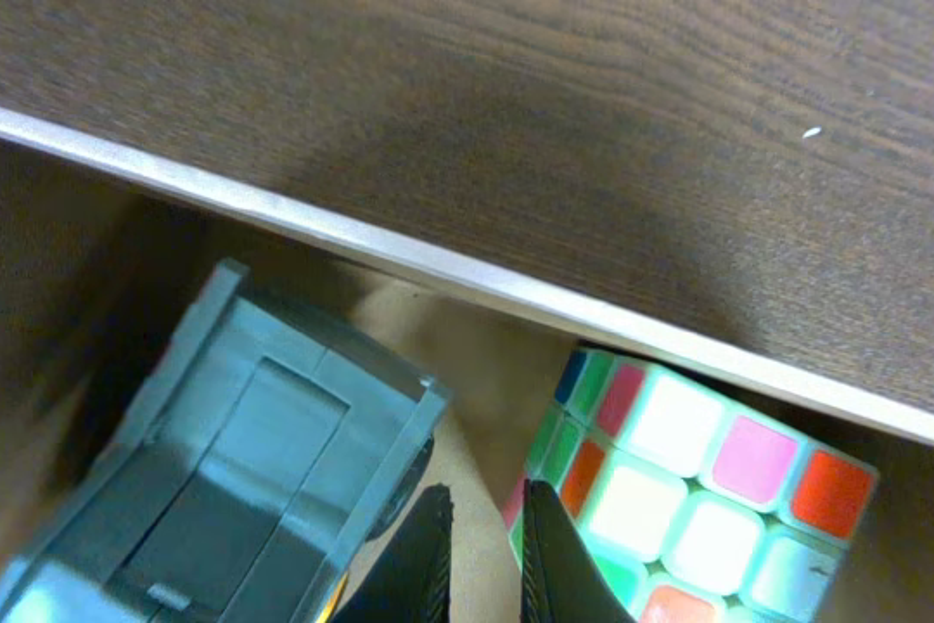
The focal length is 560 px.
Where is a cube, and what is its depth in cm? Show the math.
Location: (715, 533)
Opposite edges: (693, 583), (730, 501)
Span in the image = sqrt((730 - 693)^2 + (583 - 501)^2) = 90 px
True span: about 1.9 cm
Distance = focal length * true span / span in the image = 560 * 1.9 / 90 = 11.8 cm
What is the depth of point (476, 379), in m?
0.17
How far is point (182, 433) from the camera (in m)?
0.10
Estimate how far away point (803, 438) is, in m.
0.12
